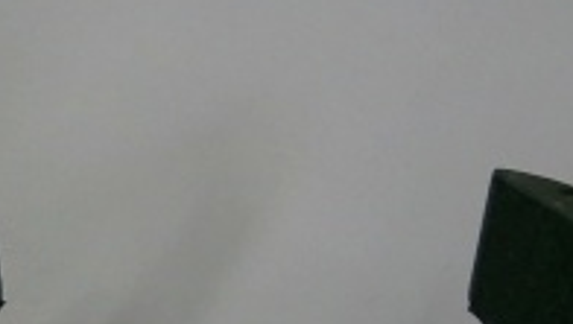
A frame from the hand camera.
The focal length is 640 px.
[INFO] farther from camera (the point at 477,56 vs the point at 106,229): the point at 477,56
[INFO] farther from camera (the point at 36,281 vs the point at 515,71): the point at 515,71
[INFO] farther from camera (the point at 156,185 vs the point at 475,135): the point at 475,135
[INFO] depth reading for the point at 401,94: 20 cm
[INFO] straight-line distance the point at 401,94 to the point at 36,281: 12 cm
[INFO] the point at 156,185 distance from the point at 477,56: 11 cm
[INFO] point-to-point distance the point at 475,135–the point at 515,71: 3 cm
